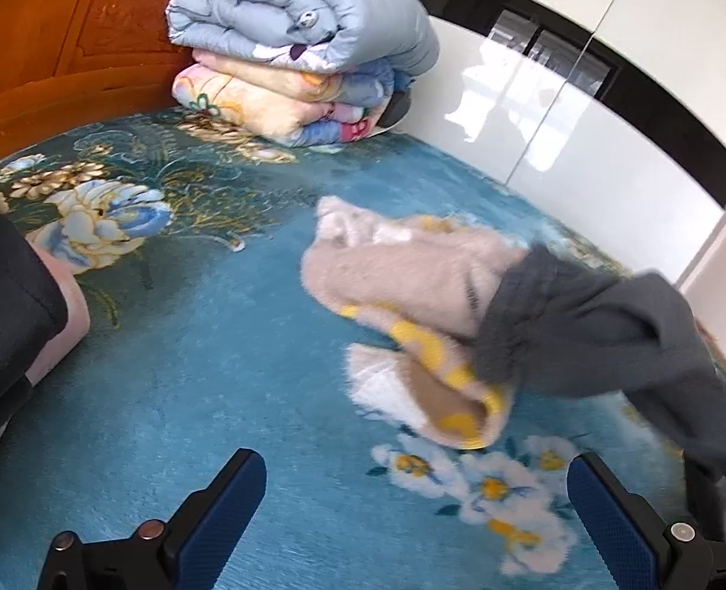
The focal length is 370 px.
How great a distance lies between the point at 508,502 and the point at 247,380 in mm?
204

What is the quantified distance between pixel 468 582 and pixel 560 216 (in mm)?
1589

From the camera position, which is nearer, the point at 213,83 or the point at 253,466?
the point at 253,466

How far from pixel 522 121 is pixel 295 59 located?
3.682ft

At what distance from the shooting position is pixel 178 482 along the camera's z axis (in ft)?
0.53

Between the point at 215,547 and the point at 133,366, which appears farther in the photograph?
the point at 133,366

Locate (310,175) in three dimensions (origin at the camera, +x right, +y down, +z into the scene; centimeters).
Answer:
(-9.4, -20.6, 60.6)

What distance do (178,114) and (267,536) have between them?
2.678 feet

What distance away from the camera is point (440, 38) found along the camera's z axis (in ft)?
4.07

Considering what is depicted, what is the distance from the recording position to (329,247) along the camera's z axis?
1.154ft

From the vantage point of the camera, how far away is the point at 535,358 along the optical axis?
24.2 cm

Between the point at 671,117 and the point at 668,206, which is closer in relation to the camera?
the point at 668,206

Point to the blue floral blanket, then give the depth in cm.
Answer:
(230, 379), 23.3 cm

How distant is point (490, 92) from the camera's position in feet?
4.25

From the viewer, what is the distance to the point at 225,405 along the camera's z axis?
215 mm

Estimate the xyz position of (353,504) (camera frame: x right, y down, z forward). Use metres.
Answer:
(-0.009, 0.120, 0.187)

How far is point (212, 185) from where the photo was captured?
0.47 meters

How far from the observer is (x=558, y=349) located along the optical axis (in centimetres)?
23.1

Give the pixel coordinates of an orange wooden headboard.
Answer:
[52,47]
